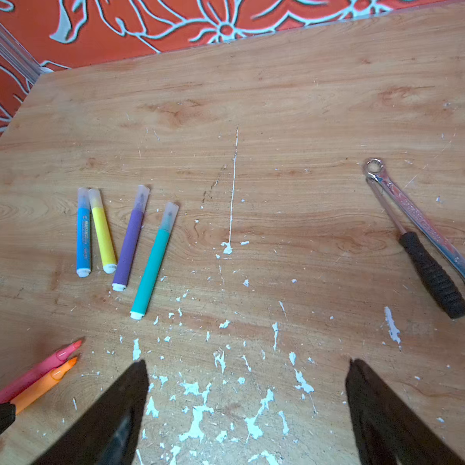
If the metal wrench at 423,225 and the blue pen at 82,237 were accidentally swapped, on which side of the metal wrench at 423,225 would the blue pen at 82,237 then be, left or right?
Right.

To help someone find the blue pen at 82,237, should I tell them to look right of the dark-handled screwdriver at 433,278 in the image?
No.

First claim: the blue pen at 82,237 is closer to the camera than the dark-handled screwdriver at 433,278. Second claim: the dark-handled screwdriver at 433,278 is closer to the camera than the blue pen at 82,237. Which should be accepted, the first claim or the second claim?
The second claim.

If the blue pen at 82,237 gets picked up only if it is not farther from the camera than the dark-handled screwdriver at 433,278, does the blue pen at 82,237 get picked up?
No.

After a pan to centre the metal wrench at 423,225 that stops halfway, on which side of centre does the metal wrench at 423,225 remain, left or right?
Right.

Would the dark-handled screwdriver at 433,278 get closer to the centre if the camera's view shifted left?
No.

